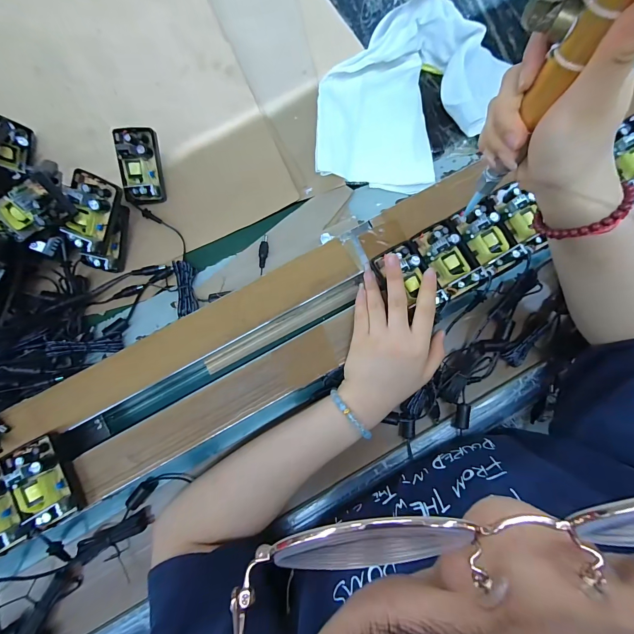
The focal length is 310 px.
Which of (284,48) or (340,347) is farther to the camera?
(284,48)

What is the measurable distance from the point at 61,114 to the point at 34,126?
0.035 meters

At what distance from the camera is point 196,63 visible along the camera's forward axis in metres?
0.421

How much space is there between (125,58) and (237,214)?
0.883 feet

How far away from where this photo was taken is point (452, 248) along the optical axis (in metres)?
0.330

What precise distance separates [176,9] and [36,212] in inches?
13.67

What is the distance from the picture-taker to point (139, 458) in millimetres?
302

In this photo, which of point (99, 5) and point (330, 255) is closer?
point (330, 255)

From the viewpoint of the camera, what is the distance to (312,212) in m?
0.397

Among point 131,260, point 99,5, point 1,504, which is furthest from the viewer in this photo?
point 99,5

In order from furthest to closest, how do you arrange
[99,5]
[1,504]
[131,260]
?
[99,5] > [131,260] > [1,504]

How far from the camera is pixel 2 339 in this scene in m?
0.300

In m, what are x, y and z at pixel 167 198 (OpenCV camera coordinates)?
(-0.191, -0.151, 0.396)

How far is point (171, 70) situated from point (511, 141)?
439 mm

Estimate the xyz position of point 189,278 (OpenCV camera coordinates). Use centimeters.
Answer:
(-15.3, -4.6, 37.0)

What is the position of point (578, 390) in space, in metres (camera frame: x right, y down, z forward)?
(0.256, 0.072, 0.304)

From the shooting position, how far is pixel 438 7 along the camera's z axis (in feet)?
1.235

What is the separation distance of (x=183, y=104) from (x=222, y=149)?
0.078 meters

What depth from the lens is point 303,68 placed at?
42.2 cm

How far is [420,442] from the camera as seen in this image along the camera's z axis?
0.348 m

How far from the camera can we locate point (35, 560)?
340 mm

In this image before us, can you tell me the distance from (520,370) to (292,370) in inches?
10.70

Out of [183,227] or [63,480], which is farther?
[183,227]
